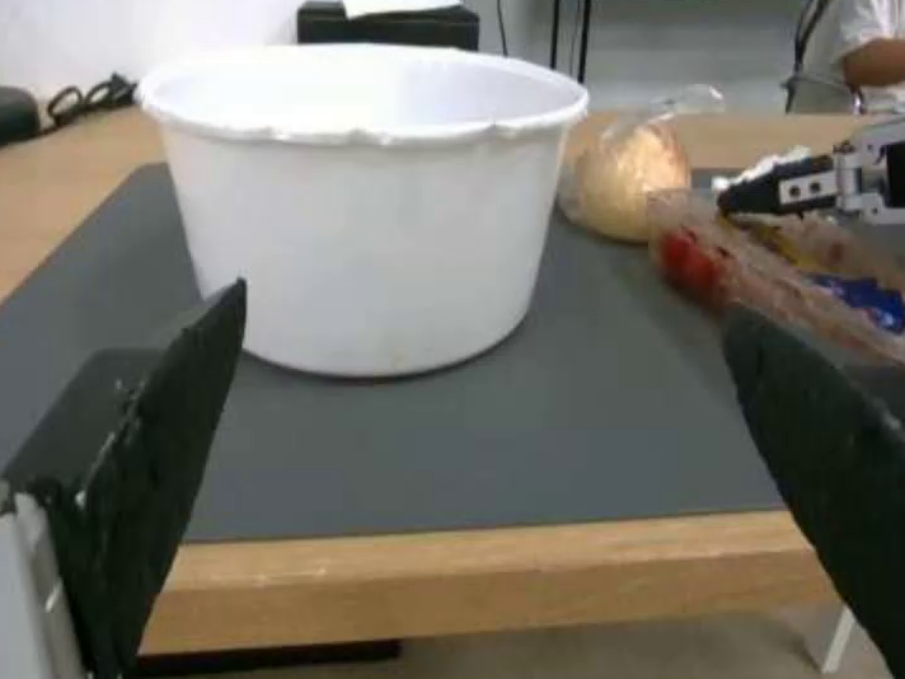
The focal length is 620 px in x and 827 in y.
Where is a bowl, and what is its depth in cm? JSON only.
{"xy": [373, 204], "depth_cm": 25.6}
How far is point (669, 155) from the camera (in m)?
0.440
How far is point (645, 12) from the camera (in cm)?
296.0
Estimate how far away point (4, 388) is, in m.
0.284
